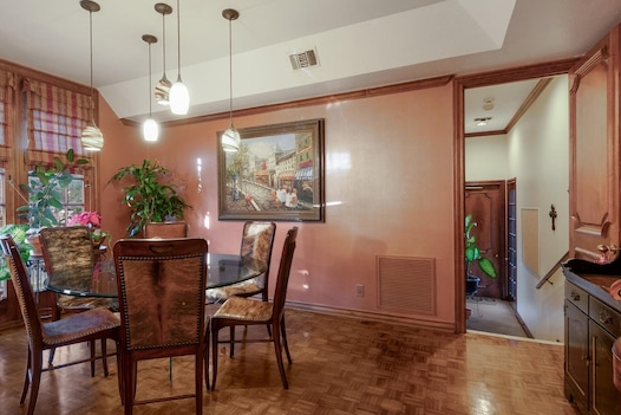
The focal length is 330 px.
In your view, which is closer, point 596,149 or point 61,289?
point 61,289

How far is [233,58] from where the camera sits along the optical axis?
134 inches

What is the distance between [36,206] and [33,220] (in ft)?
0.49

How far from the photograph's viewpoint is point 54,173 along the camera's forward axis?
137 inches

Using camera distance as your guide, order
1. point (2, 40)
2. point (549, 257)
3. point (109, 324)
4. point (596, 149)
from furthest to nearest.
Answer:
point (549, 257), point (2, 40), point (596, 149), point (109, 324)

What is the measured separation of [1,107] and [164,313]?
3.27 meters

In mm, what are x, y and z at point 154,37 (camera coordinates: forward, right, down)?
(2942, -1462, -1580)

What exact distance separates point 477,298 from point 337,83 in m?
5.07

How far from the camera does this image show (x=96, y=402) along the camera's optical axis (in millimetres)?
1970

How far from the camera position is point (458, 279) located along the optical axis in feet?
10.8

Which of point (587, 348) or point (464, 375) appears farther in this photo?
point (464, 375)

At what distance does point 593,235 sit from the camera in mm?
2403

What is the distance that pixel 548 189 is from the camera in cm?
394

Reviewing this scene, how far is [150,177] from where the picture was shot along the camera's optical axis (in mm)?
4171

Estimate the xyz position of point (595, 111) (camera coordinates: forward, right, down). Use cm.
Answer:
(234, 188, -63)

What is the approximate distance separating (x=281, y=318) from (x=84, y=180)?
3288 mm

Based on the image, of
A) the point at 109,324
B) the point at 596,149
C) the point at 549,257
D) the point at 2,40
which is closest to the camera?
the point at 109,324

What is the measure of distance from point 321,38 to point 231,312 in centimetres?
250

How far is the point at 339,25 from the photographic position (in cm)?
290

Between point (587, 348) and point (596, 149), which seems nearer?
point (587, 348)

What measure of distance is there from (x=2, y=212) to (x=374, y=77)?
13.2 ft

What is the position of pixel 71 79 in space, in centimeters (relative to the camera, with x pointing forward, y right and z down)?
(377, -292, -155)

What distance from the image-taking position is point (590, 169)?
7.91 ft
